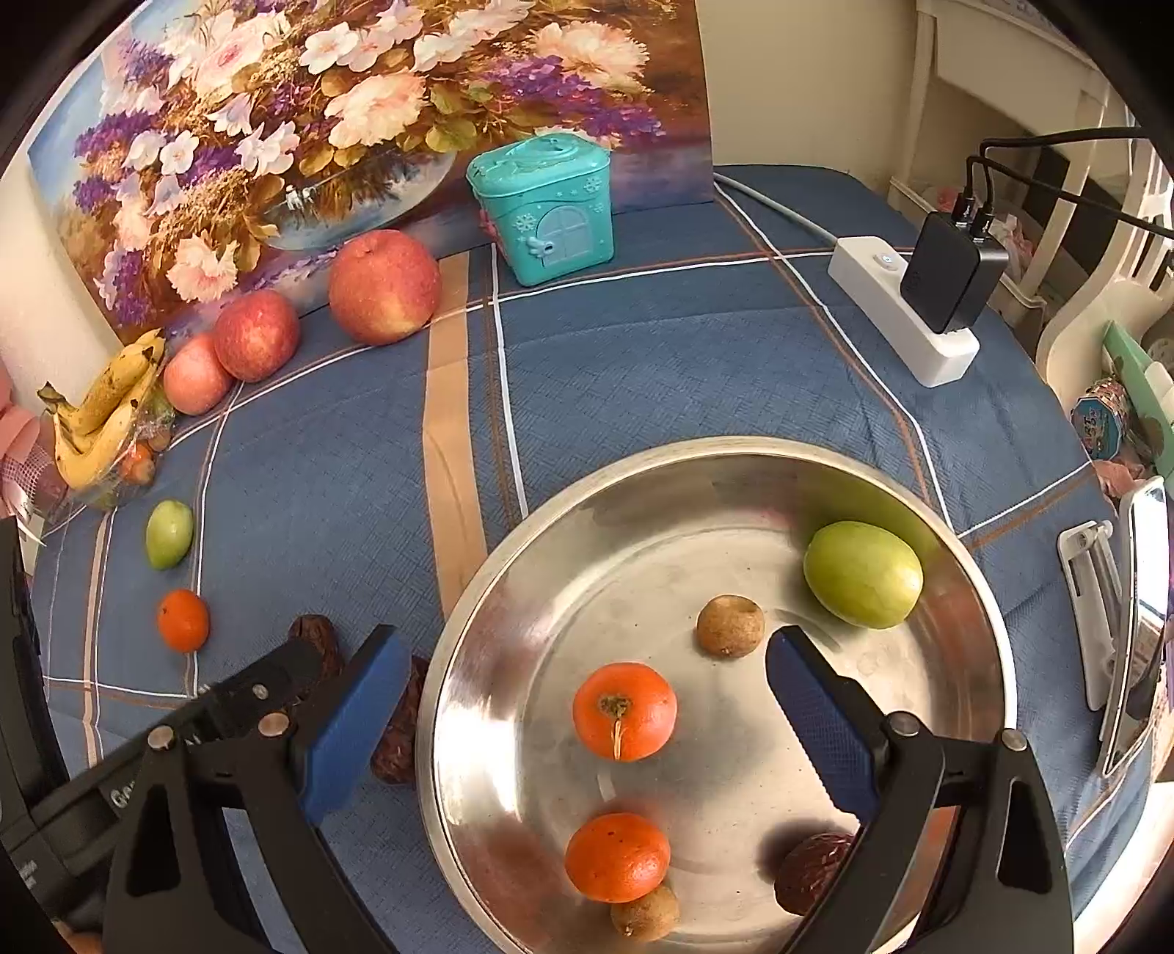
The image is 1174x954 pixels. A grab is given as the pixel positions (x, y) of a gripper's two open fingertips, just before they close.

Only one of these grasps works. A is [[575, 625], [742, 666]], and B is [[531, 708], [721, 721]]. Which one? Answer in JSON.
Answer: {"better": "B", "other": "slips"}

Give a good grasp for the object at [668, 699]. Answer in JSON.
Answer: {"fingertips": [[577, 652], [675, 766]]}

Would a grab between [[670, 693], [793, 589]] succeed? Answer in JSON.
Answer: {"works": false, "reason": "blocked"}

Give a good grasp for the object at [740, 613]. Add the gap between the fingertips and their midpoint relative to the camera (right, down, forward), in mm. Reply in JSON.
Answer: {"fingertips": [[690, 585], [762, 674]], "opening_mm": 47, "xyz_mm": [56, 49, 167]}

